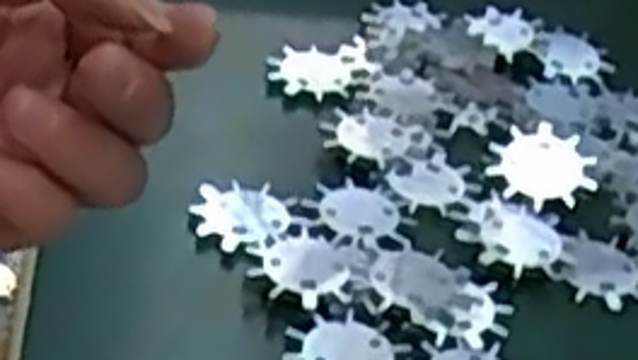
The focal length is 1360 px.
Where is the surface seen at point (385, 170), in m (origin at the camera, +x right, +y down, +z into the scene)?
(0.025, -0.004, 0.521)

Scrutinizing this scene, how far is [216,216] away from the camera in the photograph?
1.584 ft

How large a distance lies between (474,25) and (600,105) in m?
0.07

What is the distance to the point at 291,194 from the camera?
496 mm

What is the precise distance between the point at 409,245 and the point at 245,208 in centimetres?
6.0

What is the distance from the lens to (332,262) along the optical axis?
467mm

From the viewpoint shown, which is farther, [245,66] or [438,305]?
[245,66]

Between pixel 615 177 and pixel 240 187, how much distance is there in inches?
5.76

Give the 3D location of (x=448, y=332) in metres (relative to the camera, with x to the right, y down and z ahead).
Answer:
(0.042, 0.050, 0.445)

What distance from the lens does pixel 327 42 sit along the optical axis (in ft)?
1.96

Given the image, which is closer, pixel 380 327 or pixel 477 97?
pixel 380 327

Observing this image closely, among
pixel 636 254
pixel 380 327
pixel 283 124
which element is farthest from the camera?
pixel 283 124

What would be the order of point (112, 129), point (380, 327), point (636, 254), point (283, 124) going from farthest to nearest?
point (283, 124)
point (636, 254)
point (380, 327)
point (112, 129)

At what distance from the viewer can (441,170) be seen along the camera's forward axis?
52.4 centimetres

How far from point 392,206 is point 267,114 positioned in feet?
0.28

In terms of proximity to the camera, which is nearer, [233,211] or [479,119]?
[233,211]

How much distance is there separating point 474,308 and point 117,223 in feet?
0.44

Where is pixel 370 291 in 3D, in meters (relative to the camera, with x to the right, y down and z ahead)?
(0.017, 0.037, 0.452)

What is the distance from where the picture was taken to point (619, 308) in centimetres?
47.8

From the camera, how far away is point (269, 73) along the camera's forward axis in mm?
578

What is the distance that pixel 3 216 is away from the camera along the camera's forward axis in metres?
0.35

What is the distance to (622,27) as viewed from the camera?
2.400 ft

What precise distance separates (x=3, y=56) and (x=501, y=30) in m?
0.29
